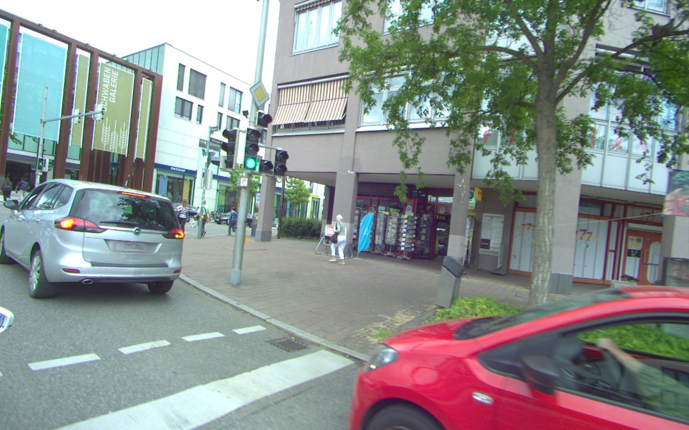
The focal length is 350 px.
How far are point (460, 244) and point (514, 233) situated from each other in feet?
11.7

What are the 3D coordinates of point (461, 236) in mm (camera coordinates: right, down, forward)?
(3838, 376, 11746)

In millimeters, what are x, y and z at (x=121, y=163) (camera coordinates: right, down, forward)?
(-23789, -6250, 37547)

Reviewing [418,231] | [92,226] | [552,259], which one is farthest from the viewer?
[418,231]

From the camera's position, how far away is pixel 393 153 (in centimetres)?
1323

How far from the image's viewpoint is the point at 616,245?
45.0 feet

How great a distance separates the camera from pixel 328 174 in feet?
51.4

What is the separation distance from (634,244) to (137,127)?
38210 millimetres

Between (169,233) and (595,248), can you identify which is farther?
(595,248)

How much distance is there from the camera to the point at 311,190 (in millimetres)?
59648

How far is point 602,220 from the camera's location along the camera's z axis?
1363cm

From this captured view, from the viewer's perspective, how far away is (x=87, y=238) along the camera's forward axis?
467 cm

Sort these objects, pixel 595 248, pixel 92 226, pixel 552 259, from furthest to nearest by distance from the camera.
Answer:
1. pixel 595 248
2. pixel 552 259
3. pixel 92 226

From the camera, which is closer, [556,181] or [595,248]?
[556,181]

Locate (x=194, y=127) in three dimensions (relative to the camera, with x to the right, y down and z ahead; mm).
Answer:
(-17456, -10735, 40757)

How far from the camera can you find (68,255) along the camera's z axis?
4567 millimetres

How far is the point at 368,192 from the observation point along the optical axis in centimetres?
1672

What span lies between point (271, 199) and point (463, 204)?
914 cm

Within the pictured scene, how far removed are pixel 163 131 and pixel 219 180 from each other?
8.60 metres

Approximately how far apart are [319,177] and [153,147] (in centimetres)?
2573

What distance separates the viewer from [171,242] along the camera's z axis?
5.46 meters

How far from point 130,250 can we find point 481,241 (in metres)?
12.7

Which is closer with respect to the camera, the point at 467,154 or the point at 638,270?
the point at 467,154
